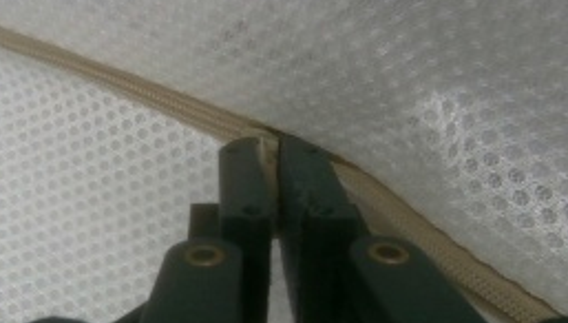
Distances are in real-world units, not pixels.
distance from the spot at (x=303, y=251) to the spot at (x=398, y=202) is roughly 3.4 centimeters
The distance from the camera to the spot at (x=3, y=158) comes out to 12.5 centimeters.
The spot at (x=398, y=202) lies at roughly 9.9 centimeters from the camera.
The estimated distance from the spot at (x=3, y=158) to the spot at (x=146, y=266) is 5.6 centimeters.
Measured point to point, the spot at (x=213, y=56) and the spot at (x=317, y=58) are 2.3 centimeters apart.
